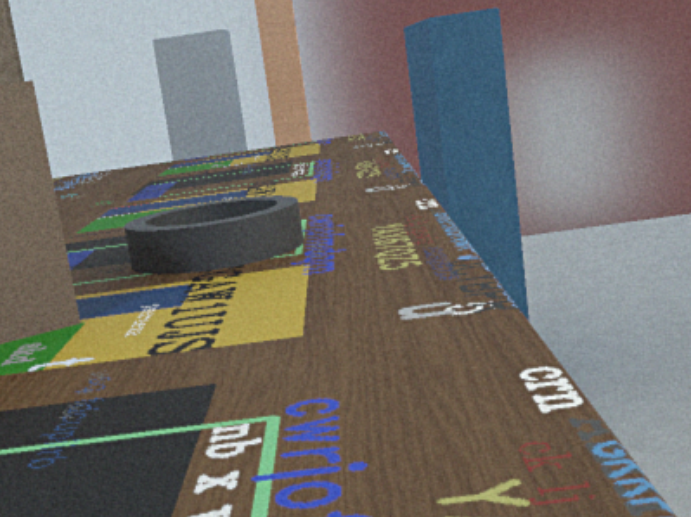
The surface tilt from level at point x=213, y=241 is 90 deg.
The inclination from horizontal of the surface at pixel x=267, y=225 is 90 deg.
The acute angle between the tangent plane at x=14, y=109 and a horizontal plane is 90 deg.
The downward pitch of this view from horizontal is 11 deg.
